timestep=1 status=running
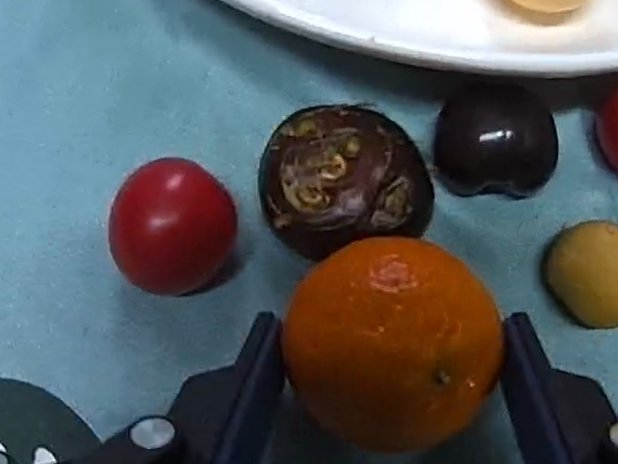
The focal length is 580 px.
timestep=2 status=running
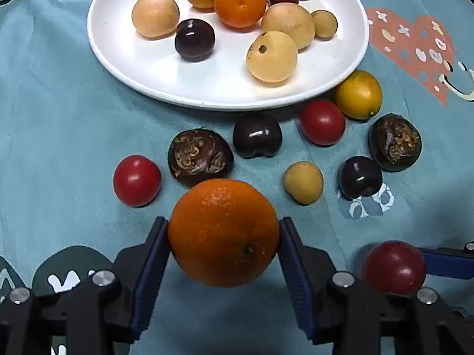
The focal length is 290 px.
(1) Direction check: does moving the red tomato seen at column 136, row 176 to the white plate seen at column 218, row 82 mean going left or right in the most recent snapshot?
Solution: right
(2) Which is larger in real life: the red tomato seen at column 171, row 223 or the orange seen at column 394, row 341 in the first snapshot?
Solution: orange
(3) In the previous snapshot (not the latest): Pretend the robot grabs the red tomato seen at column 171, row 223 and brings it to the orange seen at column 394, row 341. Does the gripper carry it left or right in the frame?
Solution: right
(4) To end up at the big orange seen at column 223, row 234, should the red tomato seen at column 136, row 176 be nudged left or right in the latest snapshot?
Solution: right
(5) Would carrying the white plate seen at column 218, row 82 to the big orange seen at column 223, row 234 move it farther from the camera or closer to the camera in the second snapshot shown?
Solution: closer
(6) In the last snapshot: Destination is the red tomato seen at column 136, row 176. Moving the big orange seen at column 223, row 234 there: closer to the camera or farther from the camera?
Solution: farther
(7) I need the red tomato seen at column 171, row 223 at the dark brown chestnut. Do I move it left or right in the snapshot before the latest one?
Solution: right
